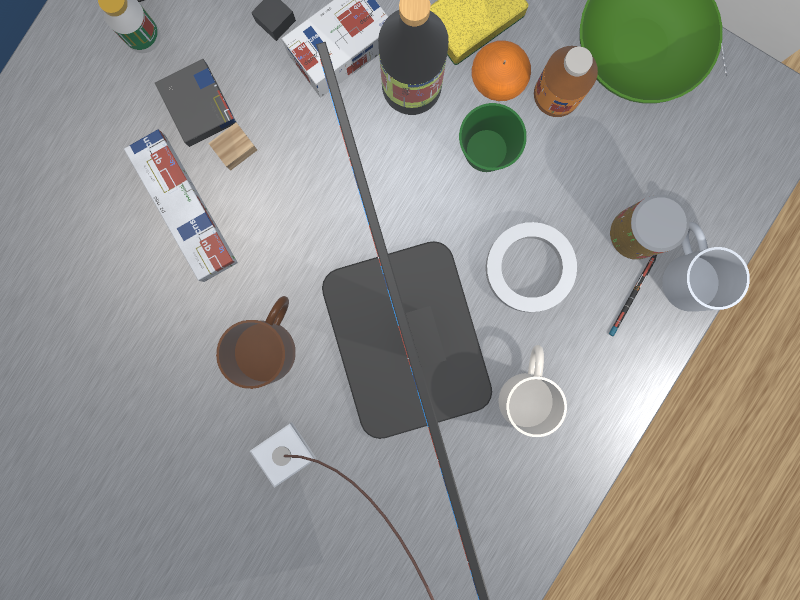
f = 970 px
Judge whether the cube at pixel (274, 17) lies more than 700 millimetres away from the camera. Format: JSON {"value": true}
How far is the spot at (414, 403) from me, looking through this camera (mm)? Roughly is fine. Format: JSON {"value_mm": 1207}
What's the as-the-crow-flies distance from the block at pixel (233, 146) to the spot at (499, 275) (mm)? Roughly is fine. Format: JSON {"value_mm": 365}
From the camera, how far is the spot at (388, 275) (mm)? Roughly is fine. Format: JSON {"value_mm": 773}
